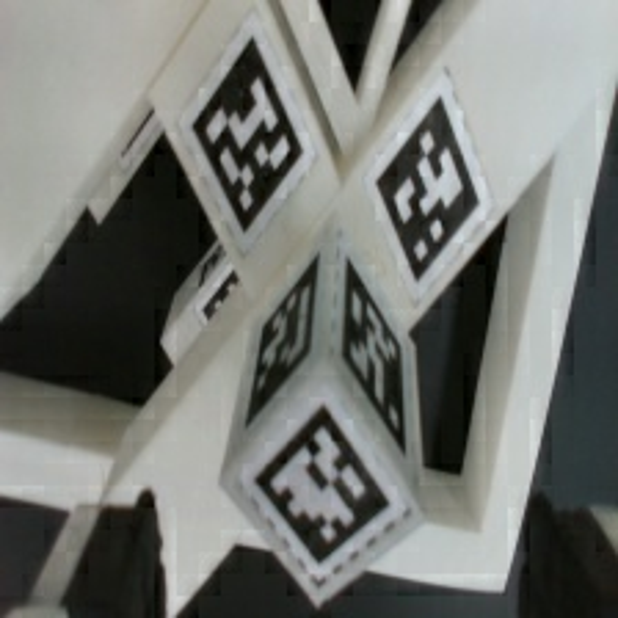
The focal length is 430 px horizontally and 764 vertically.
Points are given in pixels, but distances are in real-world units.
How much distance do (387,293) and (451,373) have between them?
12.5 centimetres

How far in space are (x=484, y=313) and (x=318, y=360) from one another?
0.561ft

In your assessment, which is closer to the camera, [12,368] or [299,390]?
[299,390]

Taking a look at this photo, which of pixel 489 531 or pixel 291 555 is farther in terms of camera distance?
pixel 489 531

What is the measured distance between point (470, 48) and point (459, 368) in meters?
0.14

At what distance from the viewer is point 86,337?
0.22m

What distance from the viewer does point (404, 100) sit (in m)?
0.12

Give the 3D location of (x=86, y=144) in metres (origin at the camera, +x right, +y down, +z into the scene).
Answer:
(-0.056, -0.022, 0.108)

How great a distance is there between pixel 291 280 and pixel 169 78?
0.04m

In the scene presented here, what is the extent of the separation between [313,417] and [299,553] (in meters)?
0.03

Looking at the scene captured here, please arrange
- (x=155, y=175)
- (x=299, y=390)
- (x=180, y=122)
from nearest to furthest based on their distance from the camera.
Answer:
(x=299, y=390)
(x=180, y=122)
(x=155, y=175)

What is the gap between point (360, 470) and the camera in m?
0.09

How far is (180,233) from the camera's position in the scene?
21.5 cm

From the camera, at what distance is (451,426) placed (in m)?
0.24

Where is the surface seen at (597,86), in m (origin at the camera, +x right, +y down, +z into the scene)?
(0.076, -0.033, 0.117)

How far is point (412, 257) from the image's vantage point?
123 mm

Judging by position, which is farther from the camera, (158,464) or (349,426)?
(158,464)

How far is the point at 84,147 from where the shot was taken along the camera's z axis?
0.356 feet

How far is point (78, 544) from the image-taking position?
7.2 cm

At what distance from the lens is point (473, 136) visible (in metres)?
0.12

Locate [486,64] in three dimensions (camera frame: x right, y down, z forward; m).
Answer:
(0.045, -0.035, 0.114)

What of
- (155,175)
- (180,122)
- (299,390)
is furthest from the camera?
(155,175)

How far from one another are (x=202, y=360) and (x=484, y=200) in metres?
0.08
